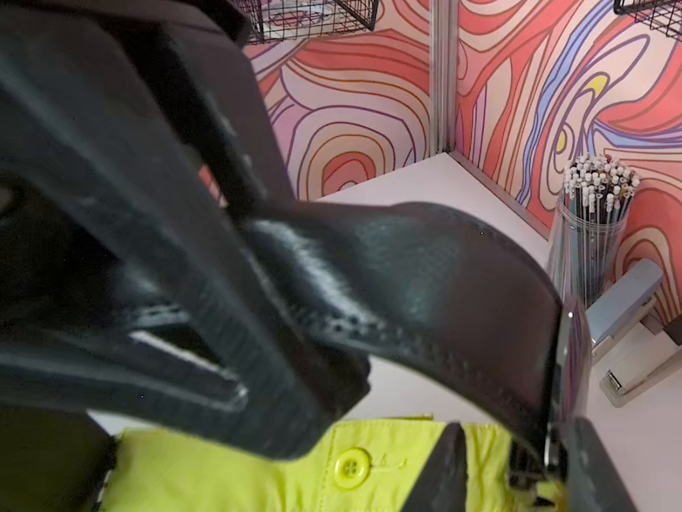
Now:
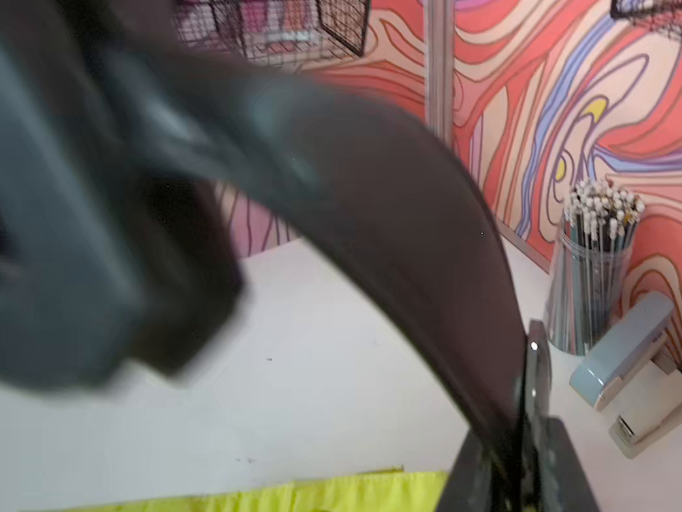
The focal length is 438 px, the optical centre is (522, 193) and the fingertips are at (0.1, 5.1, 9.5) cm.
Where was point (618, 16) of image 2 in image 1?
[621, 10]
